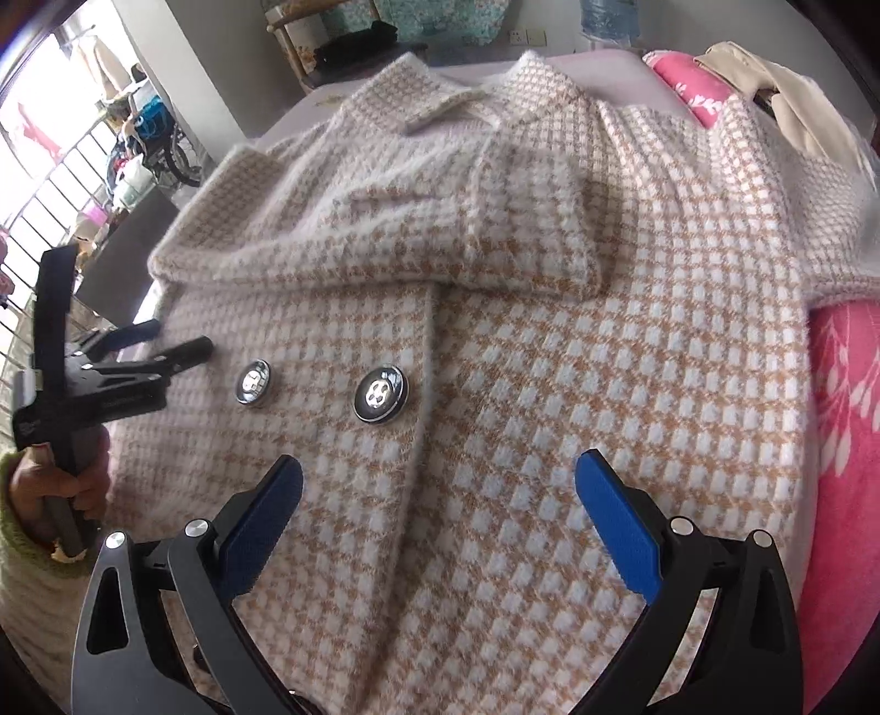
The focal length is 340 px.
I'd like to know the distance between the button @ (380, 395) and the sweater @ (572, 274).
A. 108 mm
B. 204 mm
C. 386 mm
A. 108 mm
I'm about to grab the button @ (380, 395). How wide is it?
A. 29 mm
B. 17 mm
A. 29 mm
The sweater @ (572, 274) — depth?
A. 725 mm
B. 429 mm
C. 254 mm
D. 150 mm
D. 150 mm
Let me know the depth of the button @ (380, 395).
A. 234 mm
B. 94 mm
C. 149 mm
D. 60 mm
C. 149 mm
